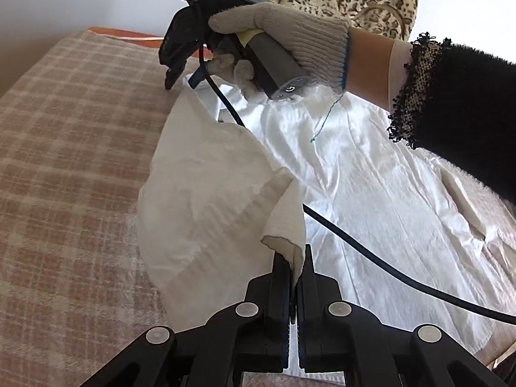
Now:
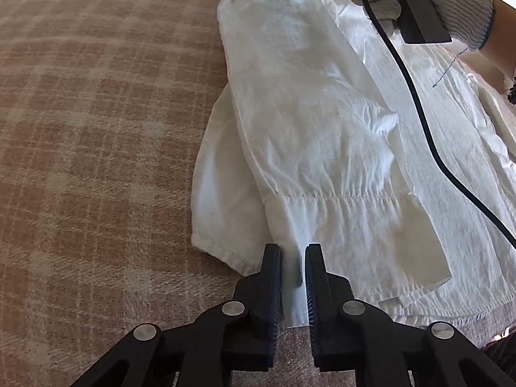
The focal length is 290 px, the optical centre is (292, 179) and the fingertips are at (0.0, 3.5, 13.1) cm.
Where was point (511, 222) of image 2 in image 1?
[470, 292]
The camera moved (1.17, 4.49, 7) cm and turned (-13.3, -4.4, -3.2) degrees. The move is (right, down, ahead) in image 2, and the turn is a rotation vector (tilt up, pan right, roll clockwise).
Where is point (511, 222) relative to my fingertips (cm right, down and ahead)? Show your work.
Same point in image 1: (470, 292)
Lens distortion: too large to triangulate
Depth by eye ~ 24.8 cm
Right of the camera ~ 24.0 cm
Down from the camera ~ 4.7 cm
Offset = (right, down, depth) - fingertips = (24.0, 4.7, 24.8) - (0.0, 3.5, 13.1) = (24.0, 1.2, 11.7) cm
If I closed now, would that point be between the fingertips? no
